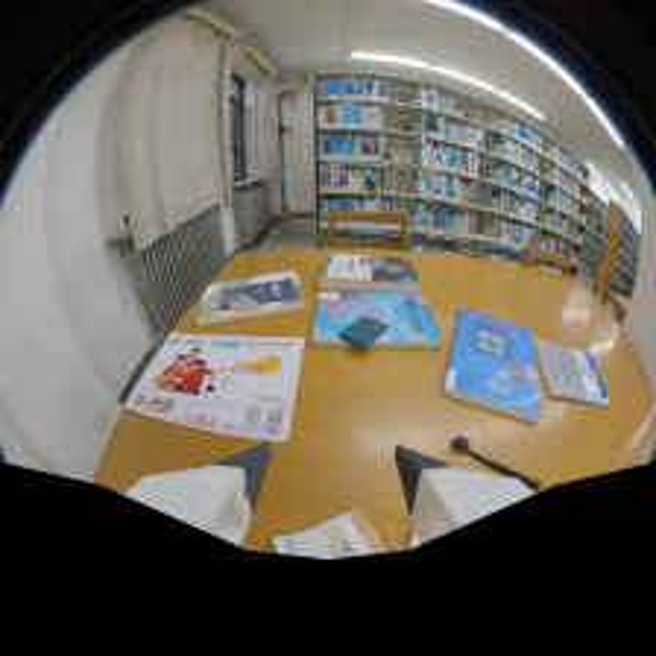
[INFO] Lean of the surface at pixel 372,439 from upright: 90 degrees
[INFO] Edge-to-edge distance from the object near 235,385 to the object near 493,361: 23.9 cm
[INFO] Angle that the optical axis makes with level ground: 37 degrees
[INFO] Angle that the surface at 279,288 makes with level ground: 1 degree
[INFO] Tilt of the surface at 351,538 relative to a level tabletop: 5 degrees
